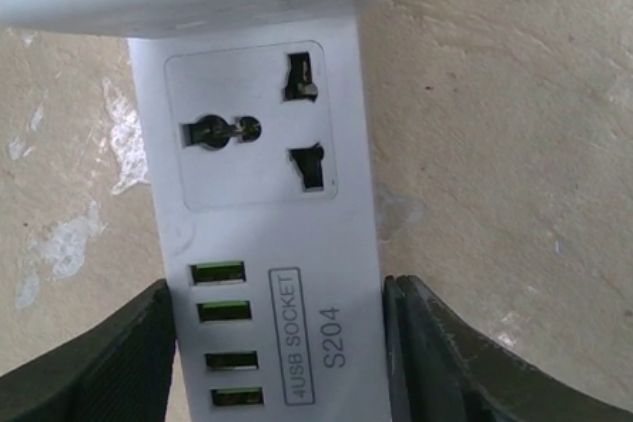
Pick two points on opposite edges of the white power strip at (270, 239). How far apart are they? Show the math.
True span ~ 4.7 cm
Edges: (163, 252), (376, 228)
Span in the image = sqrt((376 - 163)**2 + (252 - 228)**2) = 214 px
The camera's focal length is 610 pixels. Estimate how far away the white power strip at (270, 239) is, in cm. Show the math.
Depth = focal length * true span / span in the image = 610 * 4.7 / 214 = 13.4 cm
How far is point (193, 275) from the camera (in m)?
0.137
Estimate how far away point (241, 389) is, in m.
0.142
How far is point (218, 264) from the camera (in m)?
0.136
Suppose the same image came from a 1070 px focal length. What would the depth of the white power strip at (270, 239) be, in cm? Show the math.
Depth = focal length * true span / span in the image = 1070 * 4.7 / 214 = 23.5 cm
